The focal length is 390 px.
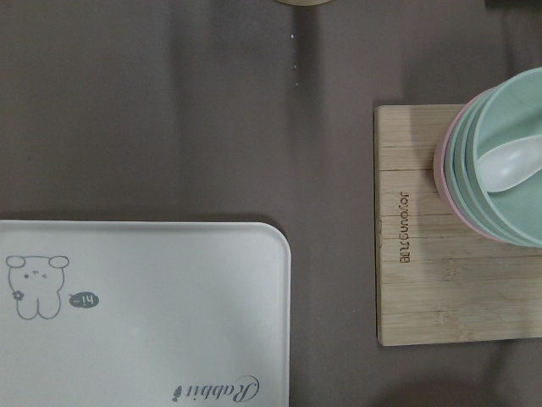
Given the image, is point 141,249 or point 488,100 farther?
point 141,249

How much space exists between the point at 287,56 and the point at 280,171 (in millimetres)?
112

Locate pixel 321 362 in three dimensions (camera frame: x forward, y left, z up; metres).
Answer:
(0.398, -0.050, -0.163)

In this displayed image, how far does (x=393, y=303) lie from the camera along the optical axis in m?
0.39

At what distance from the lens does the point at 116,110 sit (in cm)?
37.9

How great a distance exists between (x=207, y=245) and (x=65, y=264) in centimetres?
14.1

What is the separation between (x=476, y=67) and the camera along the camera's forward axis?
39.0 cm

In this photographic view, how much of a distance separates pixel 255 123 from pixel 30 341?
309 mm

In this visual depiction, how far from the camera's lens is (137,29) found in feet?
1.24

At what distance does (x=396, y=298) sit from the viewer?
0.39 metres

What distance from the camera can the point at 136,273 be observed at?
15.19 inches

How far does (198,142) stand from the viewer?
1.257 feet

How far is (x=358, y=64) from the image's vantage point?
0.39 metres

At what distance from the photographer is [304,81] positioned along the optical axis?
15.12 inches

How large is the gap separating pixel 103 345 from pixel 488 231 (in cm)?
36.7

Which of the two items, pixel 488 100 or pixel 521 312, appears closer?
pixel 488 100

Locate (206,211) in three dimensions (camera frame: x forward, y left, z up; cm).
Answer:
(38.7, 6.5, -0.9)

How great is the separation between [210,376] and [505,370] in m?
0.30

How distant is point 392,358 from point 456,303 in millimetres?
85

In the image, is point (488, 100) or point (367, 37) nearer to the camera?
point (488, 100)

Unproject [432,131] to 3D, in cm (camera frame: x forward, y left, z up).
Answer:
(37.7, -15.4, 6.9)
